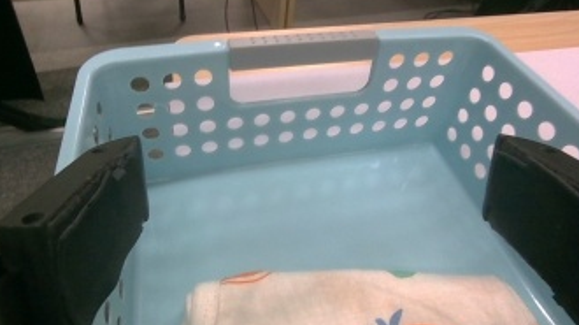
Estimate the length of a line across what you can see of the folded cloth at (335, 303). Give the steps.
Physical size ≈ 14.8 cm
Opposite edges: (186, 303), (525, 303)
Size in pixels = 525 - 186 = 339 px
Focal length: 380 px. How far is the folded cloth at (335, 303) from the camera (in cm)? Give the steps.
Distance = focal length * physical size / size in pixels = 380 * 14.8 / 339 = 16.6 cm
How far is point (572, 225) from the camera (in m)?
0.064
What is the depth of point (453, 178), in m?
0.238
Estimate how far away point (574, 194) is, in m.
0.063
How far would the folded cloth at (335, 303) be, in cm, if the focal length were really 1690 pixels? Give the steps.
Distance = focal length * physical size / size in pixels = 1690 * 14.8 / 339 = 73.8 cm
